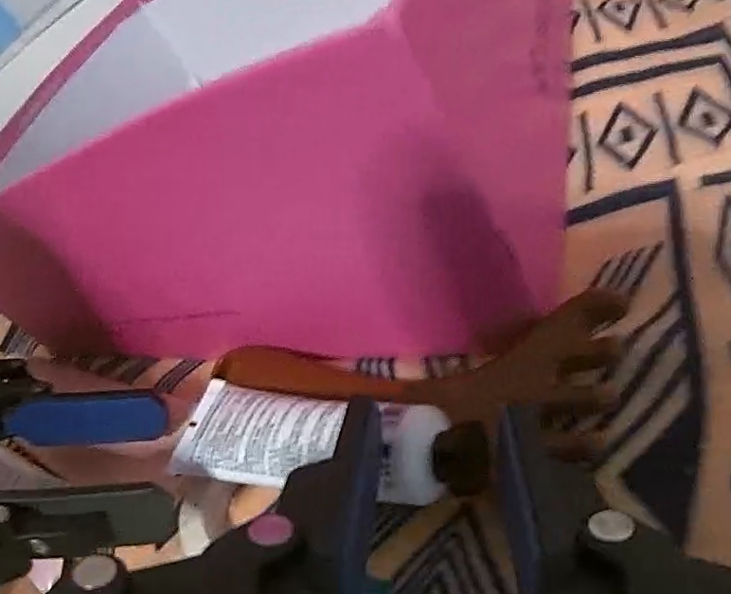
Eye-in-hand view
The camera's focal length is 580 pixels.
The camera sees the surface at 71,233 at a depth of 17.5 centimetres.
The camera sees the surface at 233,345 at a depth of 21.1 centimetres.
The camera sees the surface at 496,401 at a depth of 14.6 centimetres.
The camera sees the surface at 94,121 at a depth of 34.5 centimetres.
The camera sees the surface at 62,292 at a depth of 22.1 centimetres.
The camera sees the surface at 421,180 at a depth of 11.6 centimetres.
